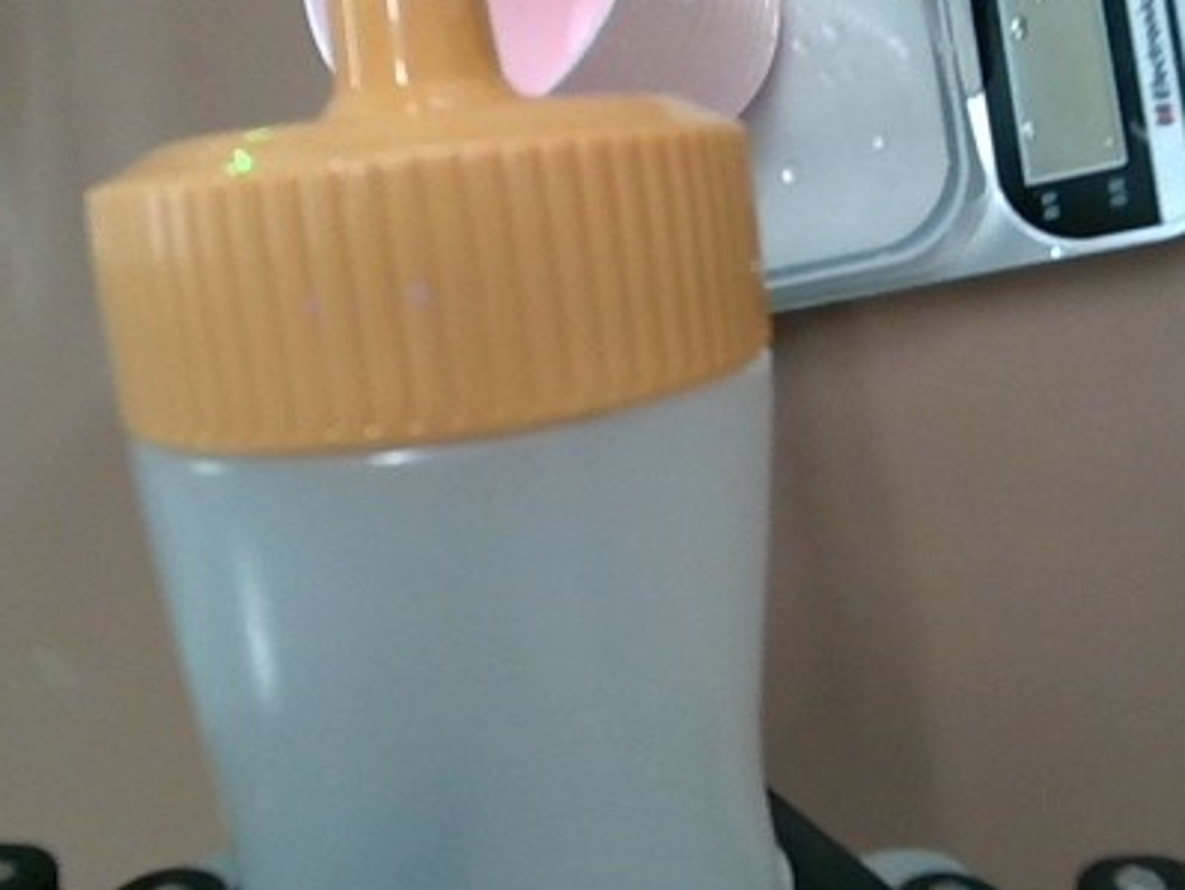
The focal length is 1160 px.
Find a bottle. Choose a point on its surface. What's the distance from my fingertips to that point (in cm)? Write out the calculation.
Where the fingertips would meet: at (610, 784), depth ≈ 16.4 cm
Bottle: at (436, 328), depth ≈ 7.1 cm
Forward = object depth - fingertip depth = 7.1 - 16.4 = -9.3 cm
Right of the fingertips ≈ -0.5 cm
Down from the fingertips ≈ -6.2 cm
Total distance = sqrt(forward^2 + right^2 + down^2) = sqrt((-9.3)^2 + (-0.5)^2 + (-6.2)^2) = 11.2 cm
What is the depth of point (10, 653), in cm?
46.7
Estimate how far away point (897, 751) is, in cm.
28.9
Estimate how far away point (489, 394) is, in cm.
7.2
